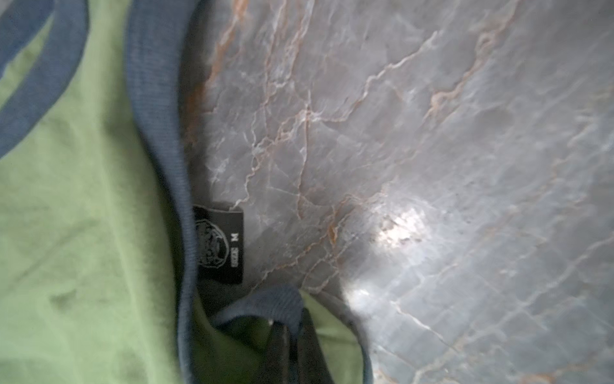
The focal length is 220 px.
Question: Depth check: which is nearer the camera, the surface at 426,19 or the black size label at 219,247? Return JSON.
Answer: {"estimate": "surface at 426,19"}

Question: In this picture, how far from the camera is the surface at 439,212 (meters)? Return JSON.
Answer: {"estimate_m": 0.100}

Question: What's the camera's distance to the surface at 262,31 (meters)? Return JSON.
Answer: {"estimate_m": 0.092}

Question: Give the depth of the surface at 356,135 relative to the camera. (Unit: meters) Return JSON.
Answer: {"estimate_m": 0.097}

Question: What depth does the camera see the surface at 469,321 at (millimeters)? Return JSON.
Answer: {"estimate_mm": 109}

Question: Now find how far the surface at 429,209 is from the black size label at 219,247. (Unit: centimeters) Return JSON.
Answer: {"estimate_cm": 10.4}

